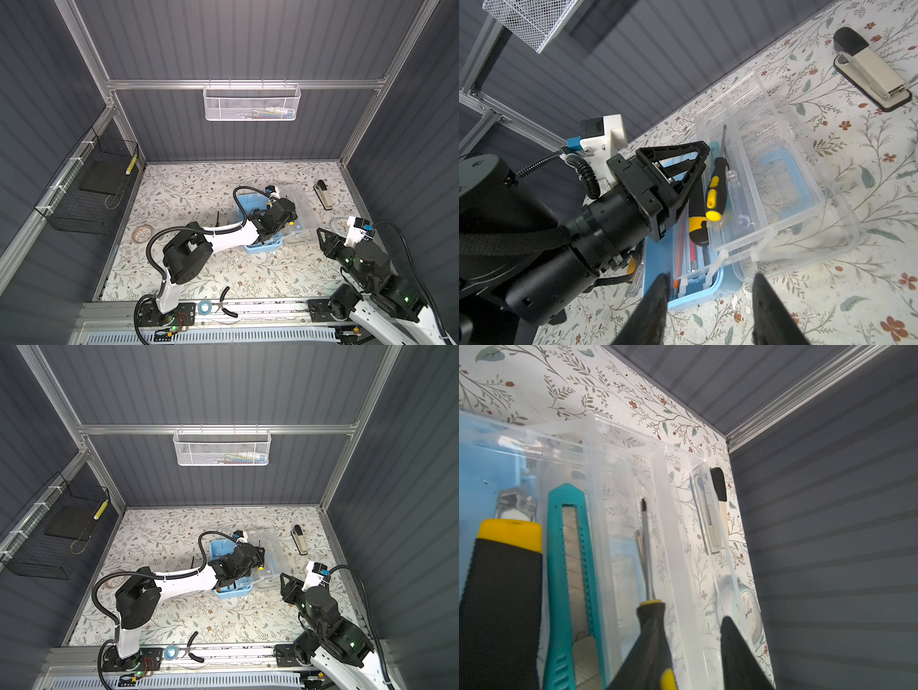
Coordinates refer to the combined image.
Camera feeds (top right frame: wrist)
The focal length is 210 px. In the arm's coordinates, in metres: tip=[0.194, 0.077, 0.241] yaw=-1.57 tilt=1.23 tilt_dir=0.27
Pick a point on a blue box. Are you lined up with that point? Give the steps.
Blue box: at (697, 297)
Where the gripper would land, going straight down: (827, 320)
Offset right in the image ≈ -0.136 m
Offset up in the image ≈ 0.025 m
Image right, in the arm's axes = (cos(yaw), sin(yaw)) = (cos(-1.57), sin(-1.57)) = (0.001, -1.000)
Image up, in the arm's axes = (-sin(yaw), cos(yaw)) = (1.000, 0.001)
Move = offset right × image right + offset up × image up = -0.136 × (0.001, -1.000) + 0.025 × (1.000, 0.001) = (0.025, 0.136) m
New position = tip + move = (0.194, 0.077) + (0.025, 0.136) = (0.219, 0.213) m
Length of the move = √(0.025² + 0.136²) = 0.138 m
Lined up (within 0.02 m)? 0.138 ≥ 0.02, so no
